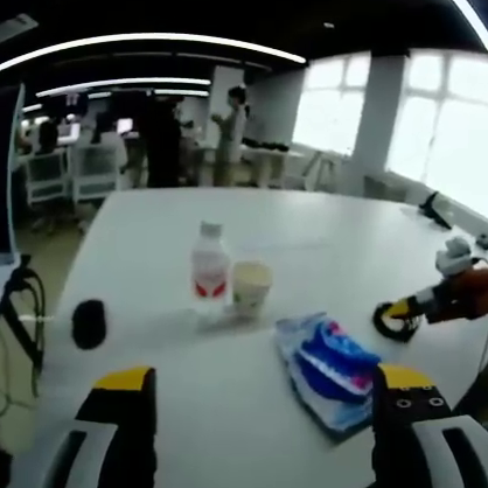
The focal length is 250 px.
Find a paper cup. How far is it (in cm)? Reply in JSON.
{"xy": [251, 288], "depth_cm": 38.7}
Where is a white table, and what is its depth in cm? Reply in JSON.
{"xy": [234, 450], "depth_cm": 22.8}
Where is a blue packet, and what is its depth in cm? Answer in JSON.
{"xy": [333, 368], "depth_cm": 32.7}
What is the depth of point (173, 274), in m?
0.499
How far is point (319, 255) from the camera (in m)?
0.681
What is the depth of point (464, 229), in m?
1.847
